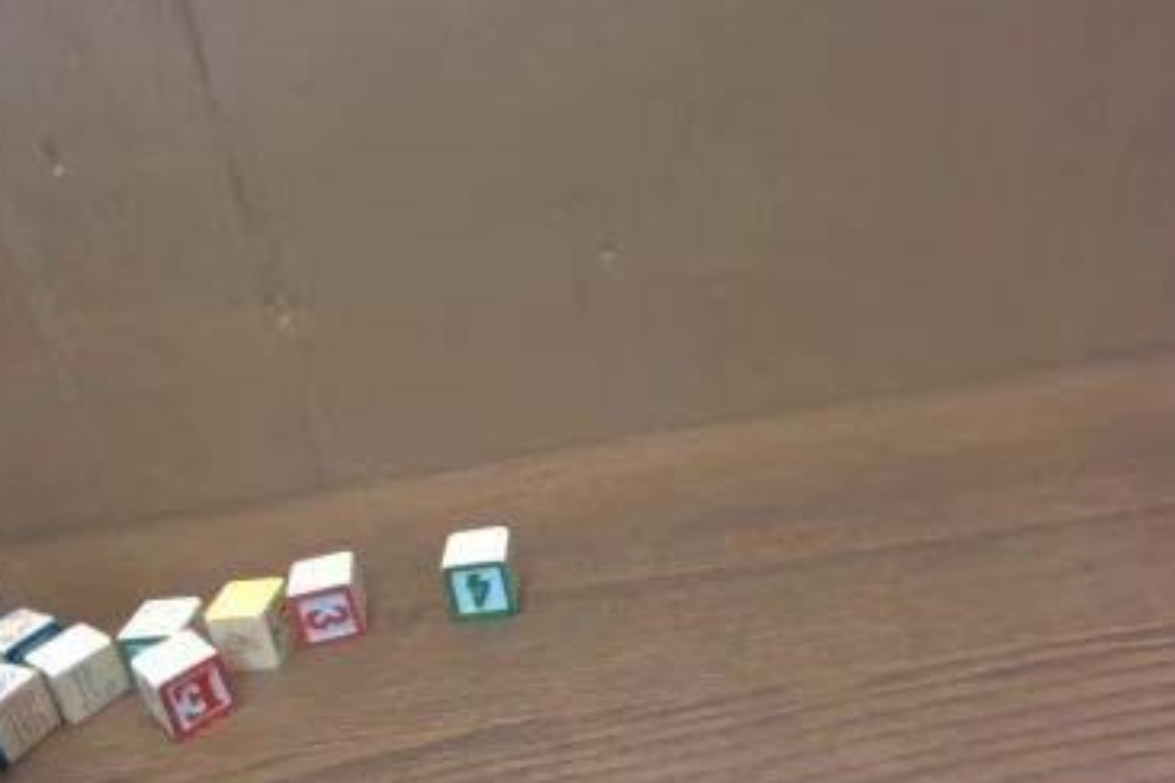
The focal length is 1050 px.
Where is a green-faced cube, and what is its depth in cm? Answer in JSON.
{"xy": [479, 585], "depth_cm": 47.8}
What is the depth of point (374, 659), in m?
0.471
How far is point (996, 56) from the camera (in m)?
0.537
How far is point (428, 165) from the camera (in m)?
0.568
